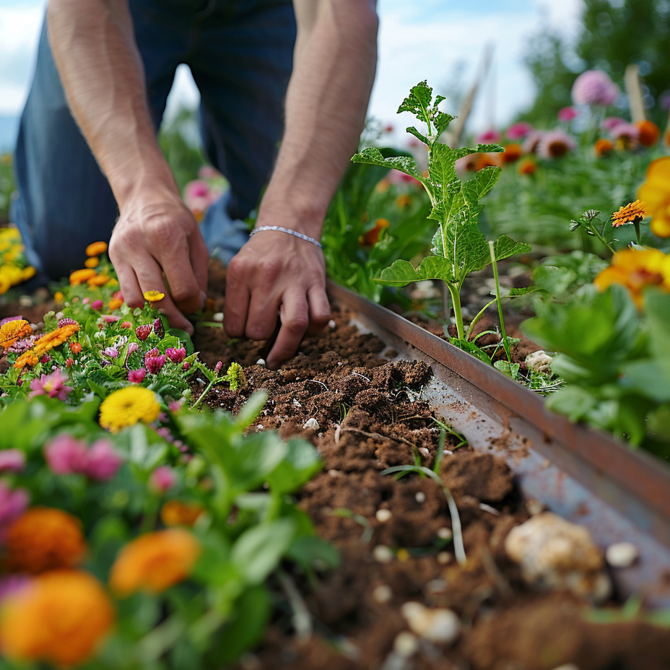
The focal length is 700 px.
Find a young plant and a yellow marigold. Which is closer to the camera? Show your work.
Young plant: pixel (445, 205), depth ≈ 61.5 cm
Yellow marigold: pixel (154, 562), depth ≈ 30.4 cm
Compare the depths: 30.4 < 61.5
Answer: yellow marigold
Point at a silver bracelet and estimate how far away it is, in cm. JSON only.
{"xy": [288, 232], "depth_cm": 71.6}
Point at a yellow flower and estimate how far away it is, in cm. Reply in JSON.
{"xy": [641, 272], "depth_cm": 40.3}
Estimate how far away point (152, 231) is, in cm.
66.6
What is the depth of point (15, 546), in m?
0.326
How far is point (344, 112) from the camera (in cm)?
78.1
